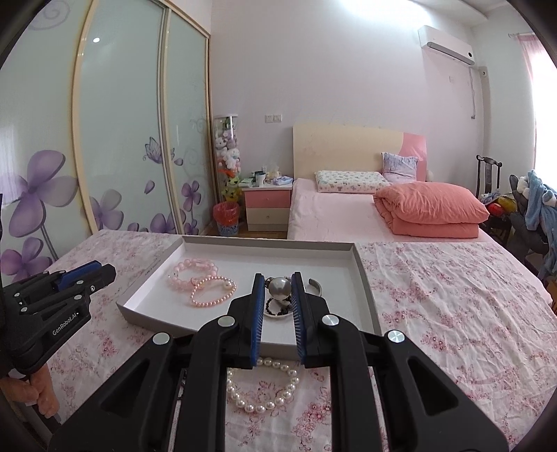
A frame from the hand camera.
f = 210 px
Input: Which is closest to the camera between the floral bedspread located at x=452, y=296 and the large grey pearl located at x=279, y=287? Use a full sentence.
Output: Of the floral bedspread located at x=452, y=296 and the large grey pearl located at x=279, y=287, the camera is closer to the large grey pearl.
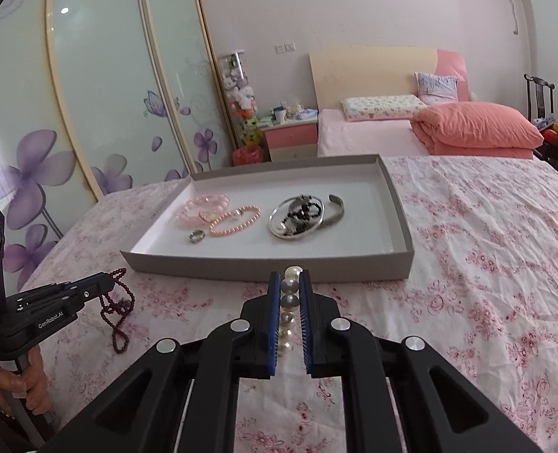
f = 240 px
Input: Which is closest to the camera between the surface at x=410, y=106 and the metal cuff located at x=337, y=215? Use a full sentence.
Output: Of the surface at x=410, y=106 and the metal cuff located at x=337, y=215, the camera is closer to the metal cuff located at x=337, y=215.
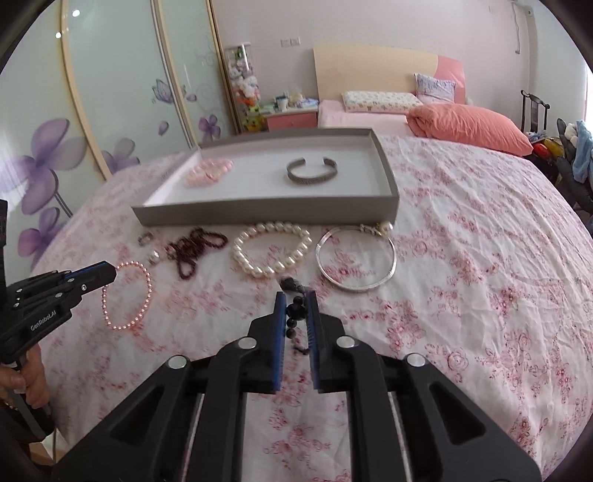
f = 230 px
Input: Which is closest to the camera between the bed located at x=482, y=297 and the surface at x=466, y=386? Use a full sentence.
Output: Of the bed located at x=482, y=297 and the surface at x=466, y=386, the camera is closer to the surface at x=466, y=386.
